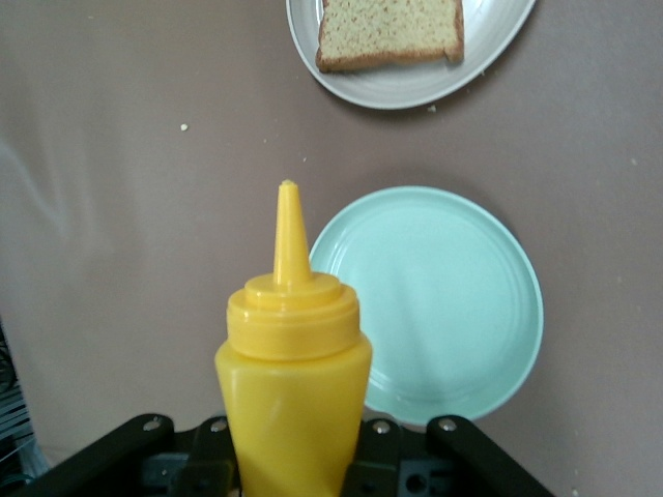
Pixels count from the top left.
For this image, is point x=256, y=233 less than 60 cm away from the camera? True or false?
Answer:
true
depth from camera for point x=28, y=270
(Unit: centimeters) Tell me briefly.
Answer:
Roughly 61.1 cm.
Is point x=139, y=443 in excess of 20 cm from the lens? True or false?
Answer:
false
Point x=139, y=443 to point x=428, y=462, how far? (Unit: centimeters) Tell me briefly.
Answer:
Looks like 7.3 cm.
